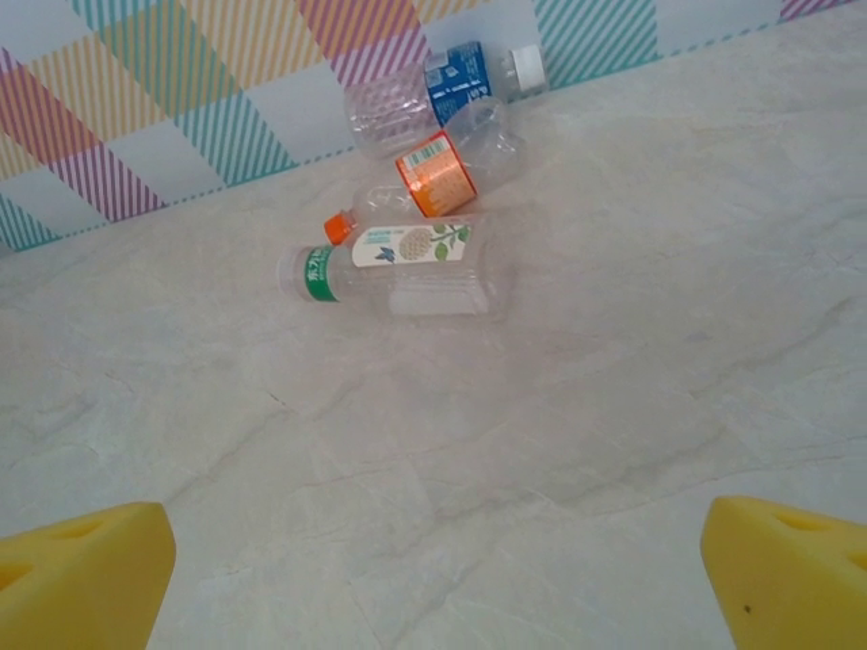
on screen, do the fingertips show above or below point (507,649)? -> above
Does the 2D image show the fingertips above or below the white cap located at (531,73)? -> below
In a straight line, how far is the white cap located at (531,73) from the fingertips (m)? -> ~0.401 m
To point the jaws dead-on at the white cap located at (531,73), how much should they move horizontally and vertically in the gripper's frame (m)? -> 0.078 m to the right, 0.067 m up
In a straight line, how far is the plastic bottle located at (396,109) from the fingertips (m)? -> ~0.439 m
